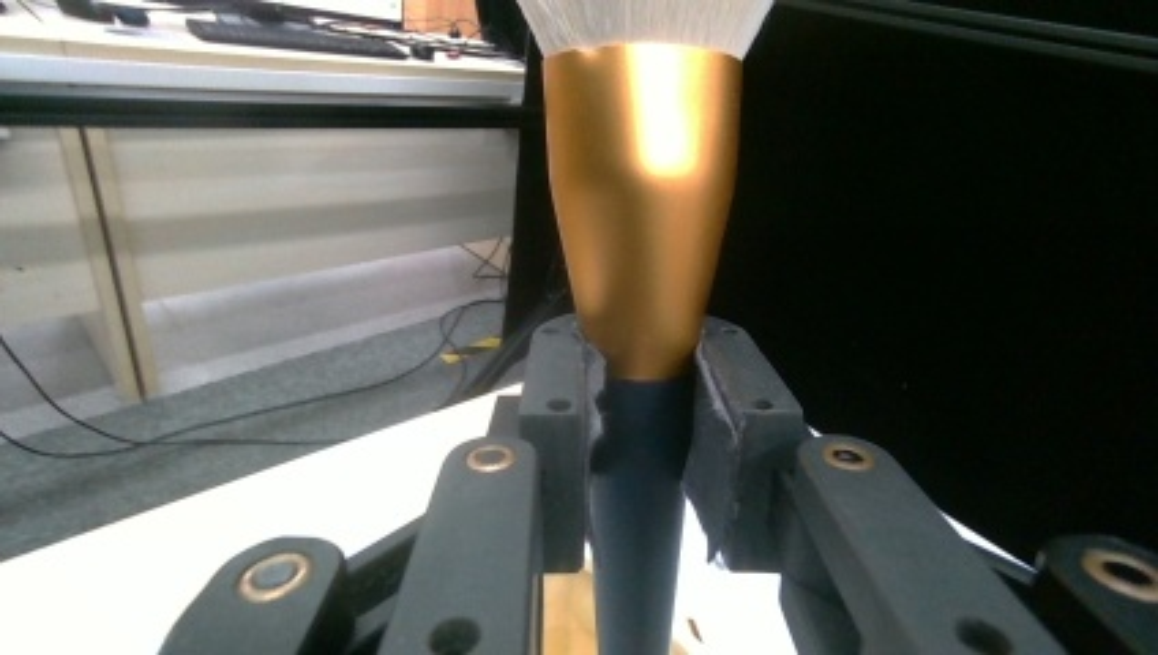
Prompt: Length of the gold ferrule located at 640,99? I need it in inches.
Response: It measures roughly 1.9 inches.

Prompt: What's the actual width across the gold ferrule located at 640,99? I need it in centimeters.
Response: 2.5 centimeters or so.

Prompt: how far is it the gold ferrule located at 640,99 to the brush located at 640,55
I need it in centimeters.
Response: Looks like 0.5 centimeters.

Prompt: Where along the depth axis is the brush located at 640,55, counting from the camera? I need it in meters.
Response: The brush located at 640,55 sits about 0.076 meters away.

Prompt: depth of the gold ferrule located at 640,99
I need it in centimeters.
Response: Roughly 7.7 centimeters.

